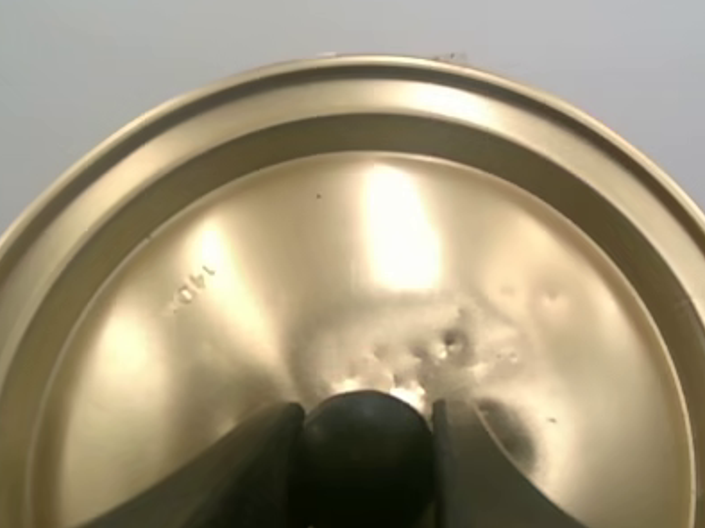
camera proximity the spot at (x=56, y=156) vs the spot at (x=129, y=407): The spot at (x=129, y=407)
camera proximity the spot at (x=330, y=22) vs the spot at (x=40, y=278): The spot at (x=40, y=278)
d(the spot at (x=523, y=308), the spot at (x=285, y=102)): 69 millimetres
